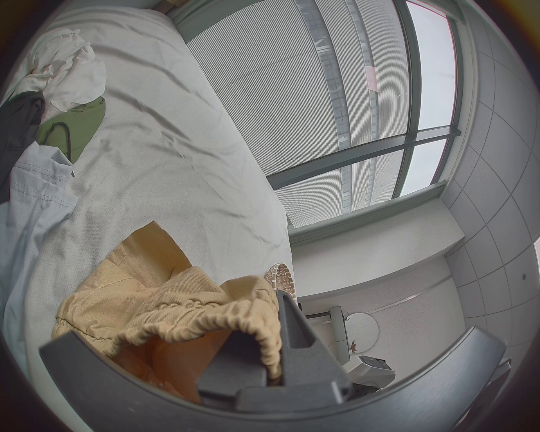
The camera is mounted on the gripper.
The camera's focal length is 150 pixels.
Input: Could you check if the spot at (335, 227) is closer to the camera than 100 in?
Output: Yes
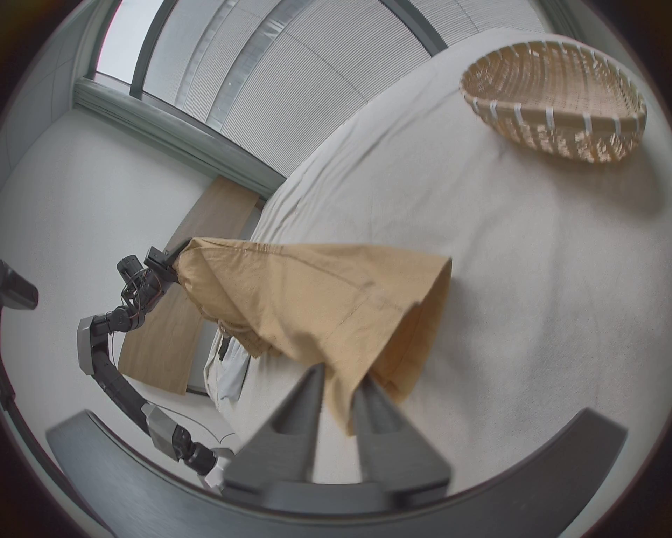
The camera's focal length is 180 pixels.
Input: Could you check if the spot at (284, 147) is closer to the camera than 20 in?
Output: No
